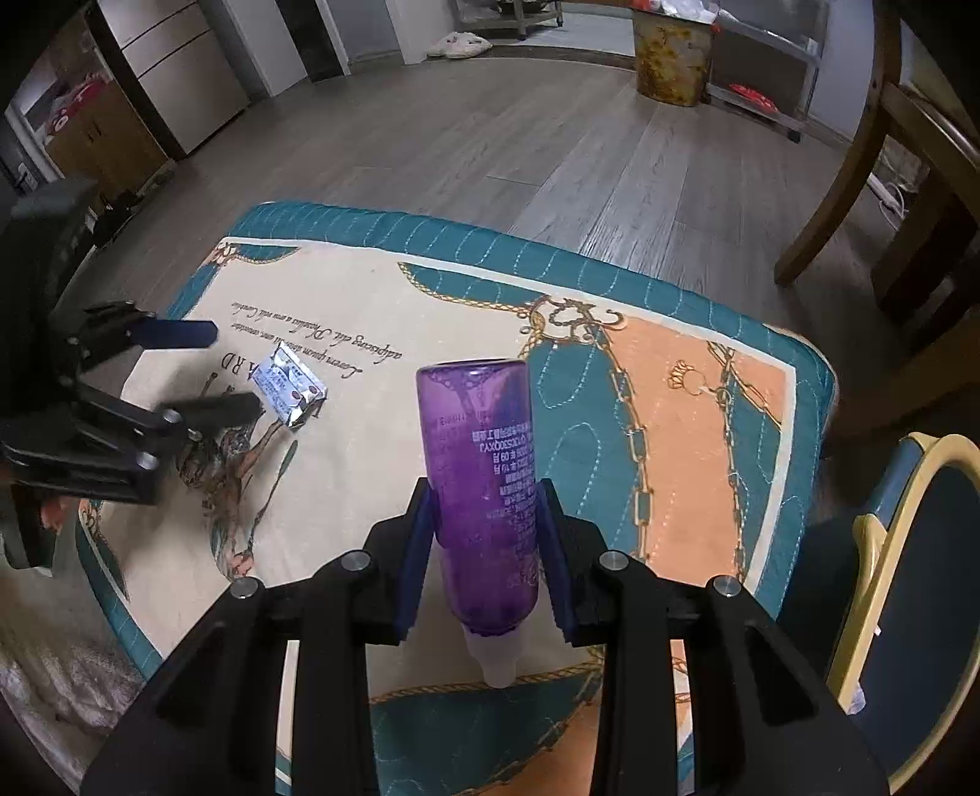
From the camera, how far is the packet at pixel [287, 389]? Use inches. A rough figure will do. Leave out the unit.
8

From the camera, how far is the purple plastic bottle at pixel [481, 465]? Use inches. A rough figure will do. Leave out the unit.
4

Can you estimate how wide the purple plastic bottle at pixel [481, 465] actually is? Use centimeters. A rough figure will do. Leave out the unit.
3

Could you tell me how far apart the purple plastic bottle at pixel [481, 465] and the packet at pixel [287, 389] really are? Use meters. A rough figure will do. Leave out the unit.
0.15

